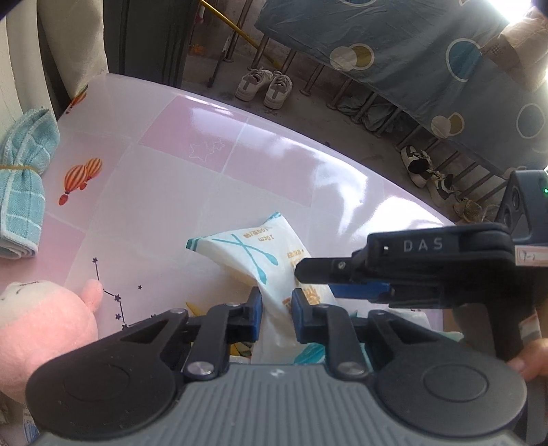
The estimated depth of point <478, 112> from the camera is 82.4 centimetres.
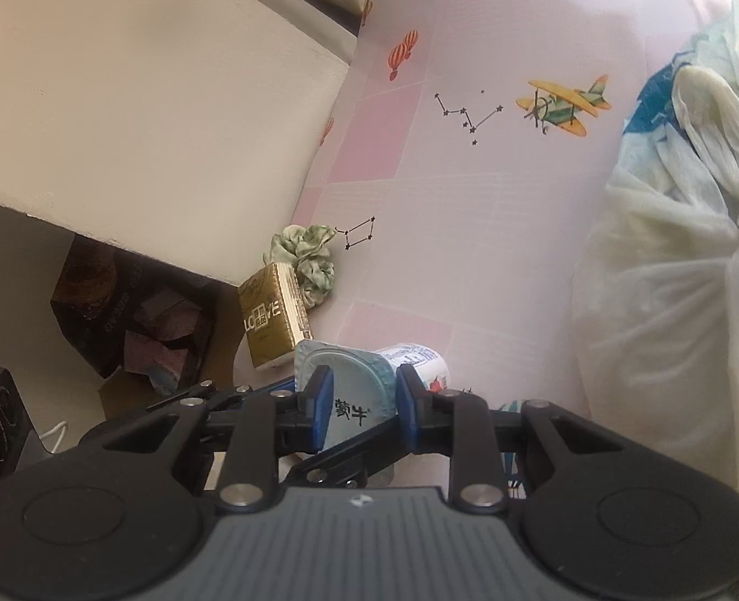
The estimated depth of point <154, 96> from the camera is 31.1 centimetres.
